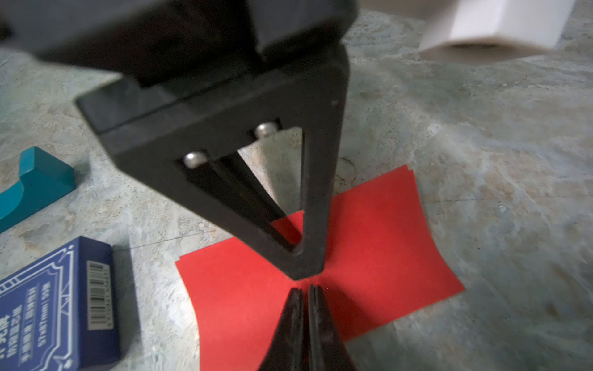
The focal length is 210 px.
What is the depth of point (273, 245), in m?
0.08
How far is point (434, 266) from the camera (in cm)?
9.7
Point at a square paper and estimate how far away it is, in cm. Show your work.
Position in the image: (379, 244)
Edge pixels: (198, 325), (429, 231)
Apparent size = sqrt((429 - 198)**2 + (325 - 231)**2) = 249 px
Real size ~ 11.9 cm
Distance = focal length * real size / apparent size = 210 * 11.9 / 249 = 10.0 cm
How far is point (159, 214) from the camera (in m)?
0.13
